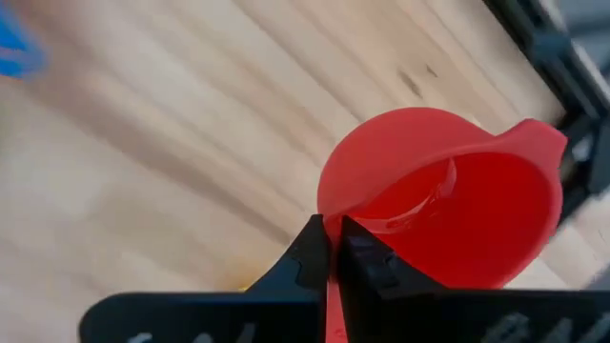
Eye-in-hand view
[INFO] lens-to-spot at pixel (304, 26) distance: 9 in.
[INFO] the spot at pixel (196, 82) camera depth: 9 in.
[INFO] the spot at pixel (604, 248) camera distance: 13 in.
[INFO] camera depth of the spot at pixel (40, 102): 9 in.
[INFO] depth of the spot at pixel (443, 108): 11 in.
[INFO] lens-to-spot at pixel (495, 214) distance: 5 in.
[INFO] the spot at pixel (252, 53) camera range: 9 in.
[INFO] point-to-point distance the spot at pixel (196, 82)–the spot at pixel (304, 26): 4 in.
